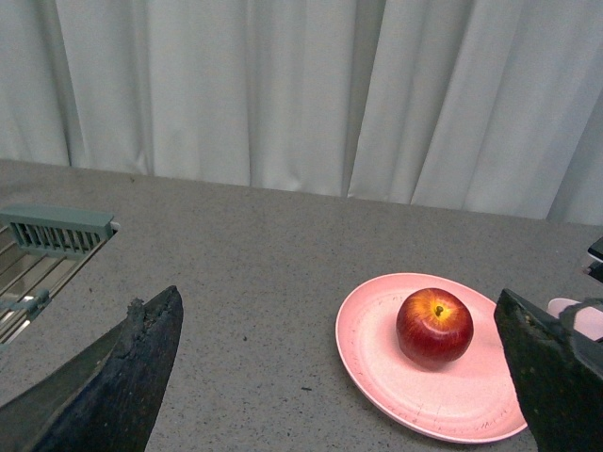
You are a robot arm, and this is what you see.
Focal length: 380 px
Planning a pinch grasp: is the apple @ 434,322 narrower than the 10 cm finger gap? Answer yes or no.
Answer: yes
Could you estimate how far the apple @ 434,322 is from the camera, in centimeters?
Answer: 38.9 cm
